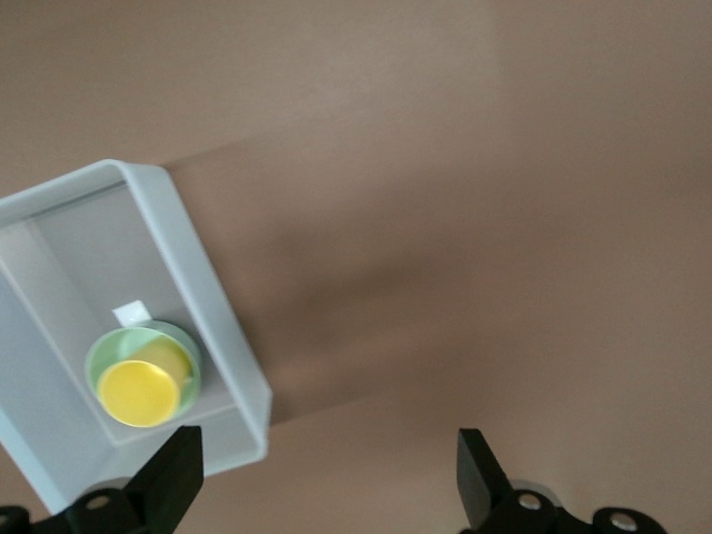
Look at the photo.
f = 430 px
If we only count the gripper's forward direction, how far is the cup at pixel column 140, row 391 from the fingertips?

~24.8 cm

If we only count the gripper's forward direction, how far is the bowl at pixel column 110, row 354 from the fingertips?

~27.8 cm

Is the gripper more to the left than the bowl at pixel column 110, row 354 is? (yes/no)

No

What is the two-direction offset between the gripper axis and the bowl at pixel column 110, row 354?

24.9 cm to the left, 4.8 cm down

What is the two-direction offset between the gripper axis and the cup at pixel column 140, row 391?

20.4 cm to the left, 7.6 cm down

